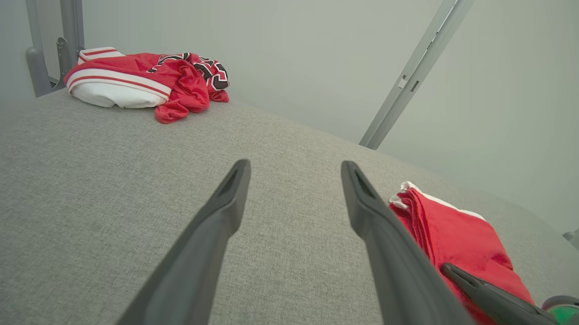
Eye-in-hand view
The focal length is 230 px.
the spot at x=128, y=89 observed depth: 11.2 inches
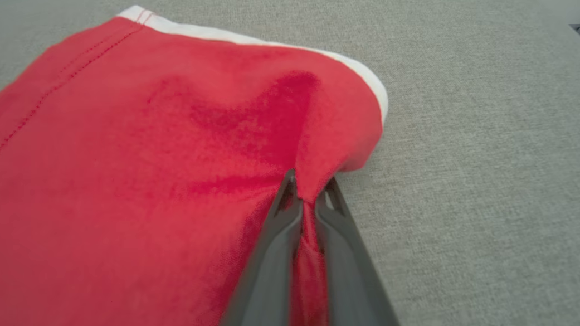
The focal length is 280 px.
the spot at x=223, y=9 observed depth: 8.0 inches
